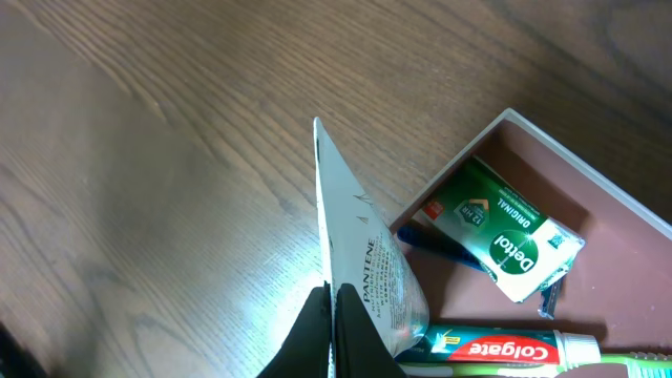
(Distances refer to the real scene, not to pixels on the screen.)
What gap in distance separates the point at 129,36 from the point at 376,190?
0.331 m

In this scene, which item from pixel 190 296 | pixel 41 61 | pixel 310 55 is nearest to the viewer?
pixel 310 55

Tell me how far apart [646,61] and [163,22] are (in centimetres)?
42.2

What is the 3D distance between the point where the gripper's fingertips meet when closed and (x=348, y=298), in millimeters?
15

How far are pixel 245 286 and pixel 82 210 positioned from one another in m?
0.245

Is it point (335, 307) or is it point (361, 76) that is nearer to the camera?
point (335, 307)

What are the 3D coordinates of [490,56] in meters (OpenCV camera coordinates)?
(0.118, -0.098, 0.252)

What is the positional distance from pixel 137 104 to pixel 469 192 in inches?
14.08

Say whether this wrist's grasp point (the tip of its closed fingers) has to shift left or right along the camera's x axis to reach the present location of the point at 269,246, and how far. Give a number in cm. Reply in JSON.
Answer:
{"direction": "left", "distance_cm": 5.9}

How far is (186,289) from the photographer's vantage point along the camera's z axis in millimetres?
356

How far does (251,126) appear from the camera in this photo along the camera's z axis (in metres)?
0.325

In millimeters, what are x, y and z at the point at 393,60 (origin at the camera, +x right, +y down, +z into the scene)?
(49, -104, 277)

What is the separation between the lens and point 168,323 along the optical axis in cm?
36.6

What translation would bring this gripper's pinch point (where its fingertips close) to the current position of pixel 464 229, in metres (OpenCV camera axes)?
(0.087, -0.007, 0.130)

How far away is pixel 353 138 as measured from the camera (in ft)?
0.951

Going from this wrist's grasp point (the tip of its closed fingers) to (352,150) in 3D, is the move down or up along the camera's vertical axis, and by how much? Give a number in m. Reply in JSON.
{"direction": "up", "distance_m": 0.066}

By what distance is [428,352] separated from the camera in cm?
24.7

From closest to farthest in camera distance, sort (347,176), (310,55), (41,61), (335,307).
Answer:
(335,307) < (347,176) < (310,55) < (41,61)

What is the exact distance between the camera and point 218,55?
337mm

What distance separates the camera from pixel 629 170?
0.733 feet

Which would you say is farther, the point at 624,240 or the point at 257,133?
the point at 257,133

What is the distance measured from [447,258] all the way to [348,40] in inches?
7.78

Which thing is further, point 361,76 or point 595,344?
point 361,76

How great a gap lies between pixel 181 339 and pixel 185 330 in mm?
13

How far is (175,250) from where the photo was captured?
0.361m

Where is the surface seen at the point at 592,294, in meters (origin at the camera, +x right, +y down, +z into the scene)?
(0.177, 0.073, 0.229)

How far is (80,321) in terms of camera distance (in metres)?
0.417
